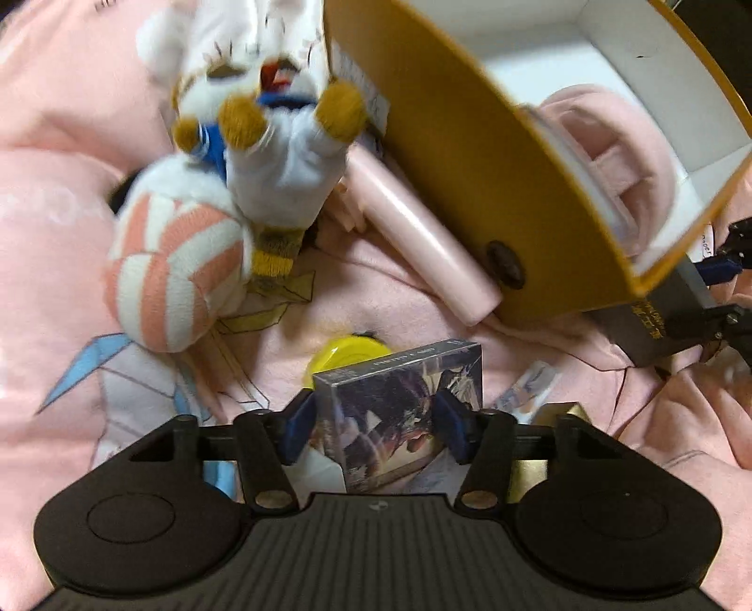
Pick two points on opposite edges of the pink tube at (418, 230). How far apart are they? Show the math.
Physical size ~ 2.7 cm
Opposite edges: (398, 250), (434, 216)
Size in pixels = sqrt((434 - 398)**2 + (250 - 216)**2) = 50 px
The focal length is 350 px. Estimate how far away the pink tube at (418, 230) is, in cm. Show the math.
Distance = focal length * physical size / size in pixels = 350 * 2.7 / 50 = 18.9 cm
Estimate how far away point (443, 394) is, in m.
0.14
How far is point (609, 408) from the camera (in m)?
0.19
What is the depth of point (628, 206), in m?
0.11
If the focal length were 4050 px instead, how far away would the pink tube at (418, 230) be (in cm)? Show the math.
Distance = focal length * physical size / size in pixels = 4050 * 2.7 / 50 = 218.7 cm
